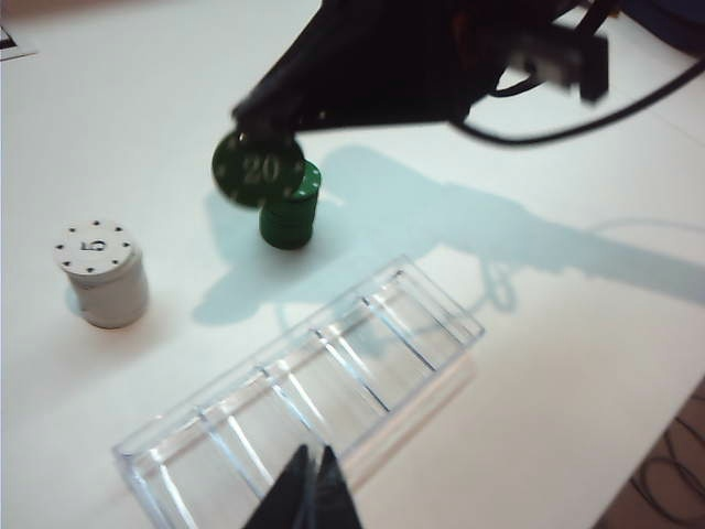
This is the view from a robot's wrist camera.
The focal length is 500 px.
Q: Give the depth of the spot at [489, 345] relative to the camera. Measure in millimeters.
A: I'd estimate 337 mm.
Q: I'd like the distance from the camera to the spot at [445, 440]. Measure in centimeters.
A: The camera is 29.1 cm from the spot at [445, 440].
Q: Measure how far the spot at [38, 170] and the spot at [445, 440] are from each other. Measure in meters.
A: Roughly 0.335 m.
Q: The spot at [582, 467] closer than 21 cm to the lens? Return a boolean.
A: False
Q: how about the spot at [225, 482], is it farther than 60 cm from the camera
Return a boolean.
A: False
